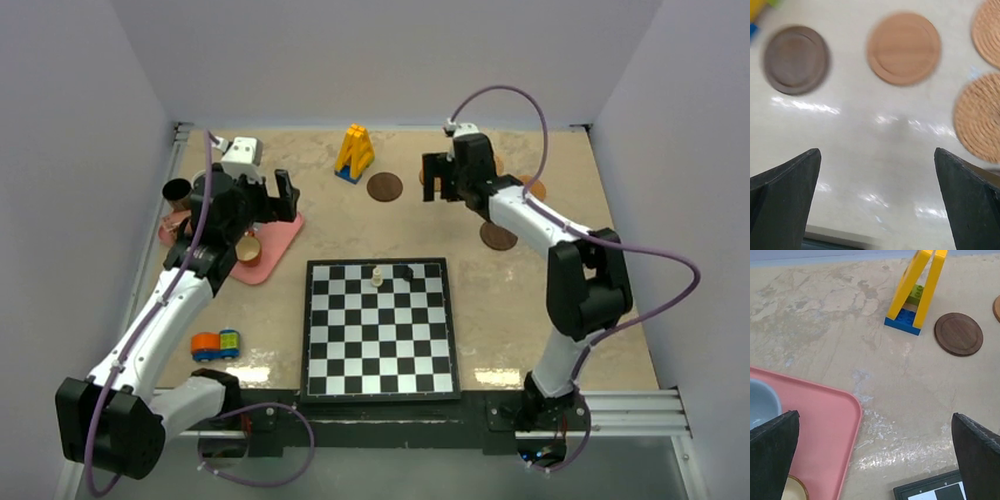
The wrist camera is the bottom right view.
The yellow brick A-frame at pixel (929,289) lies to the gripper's right.
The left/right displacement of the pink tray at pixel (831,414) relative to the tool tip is 7.5 cm left.
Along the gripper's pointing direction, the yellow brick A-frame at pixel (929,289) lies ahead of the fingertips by 27.0 cm.
